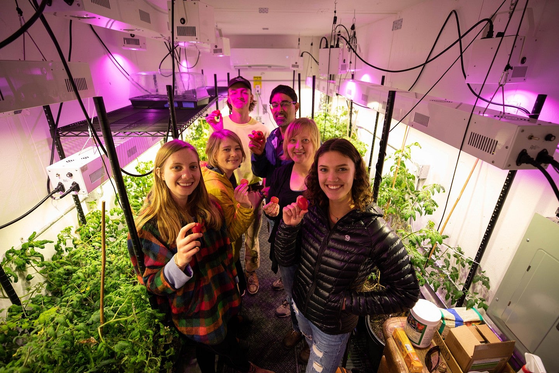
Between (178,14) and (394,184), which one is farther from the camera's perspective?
(394,184)

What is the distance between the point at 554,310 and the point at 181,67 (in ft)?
18.1

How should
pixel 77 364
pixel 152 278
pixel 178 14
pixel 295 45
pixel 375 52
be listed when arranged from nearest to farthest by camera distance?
pixel 77 364 → pixel 152 278 → pixel 178 14 → pixel 375 52 → pixel 295 45

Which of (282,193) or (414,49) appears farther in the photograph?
(414,49)

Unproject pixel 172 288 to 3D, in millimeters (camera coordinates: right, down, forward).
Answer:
(-504, 482, 1221)

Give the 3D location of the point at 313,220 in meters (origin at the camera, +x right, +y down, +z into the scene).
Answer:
(0.18, 0.18, 1.38)

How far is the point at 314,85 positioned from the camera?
12.1ft

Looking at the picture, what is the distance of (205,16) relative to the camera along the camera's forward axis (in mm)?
2072

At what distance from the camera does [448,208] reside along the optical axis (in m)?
2.27

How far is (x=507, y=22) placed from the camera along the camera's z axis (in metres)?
1.54

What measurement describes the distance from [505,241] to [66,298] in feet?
8.43

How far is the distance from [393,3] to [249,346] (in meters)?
3.41

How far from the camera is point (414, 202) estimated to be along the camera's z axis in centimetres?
228

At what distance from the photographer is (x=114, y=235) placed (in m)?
1.98

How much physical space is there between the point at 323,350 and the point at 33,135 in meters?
2.19

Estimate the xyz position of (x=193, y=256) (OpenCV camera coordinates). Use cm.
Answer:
(-45, 37, 134)

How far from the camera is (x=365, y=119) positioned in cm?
426

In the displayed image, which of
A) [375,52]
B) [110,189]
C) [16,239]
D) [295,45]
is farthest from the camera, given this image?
[295,45]

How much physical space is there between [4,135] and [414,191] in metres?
2.90

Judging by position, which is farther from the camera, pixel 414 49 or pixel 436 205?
pixel 414 49

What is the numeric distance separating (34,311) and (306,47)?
20.9ft

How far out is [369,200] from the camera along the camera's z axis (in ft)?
4.07

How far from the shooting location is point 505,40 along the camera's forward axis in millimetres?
1428
